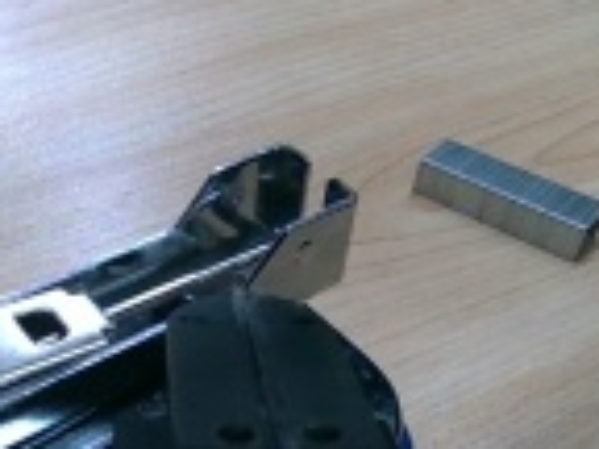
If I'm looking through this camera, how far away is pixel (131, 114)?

8.4 in

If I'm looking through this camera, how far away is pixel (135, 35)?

9.8 in

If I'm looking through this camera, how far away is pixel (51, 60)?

9.1 in

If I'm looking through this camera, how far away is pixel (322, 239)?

4.2 in

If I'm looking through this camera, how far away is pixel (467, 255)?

7.2 in

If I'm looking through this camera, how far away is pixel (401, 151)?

8.4 in

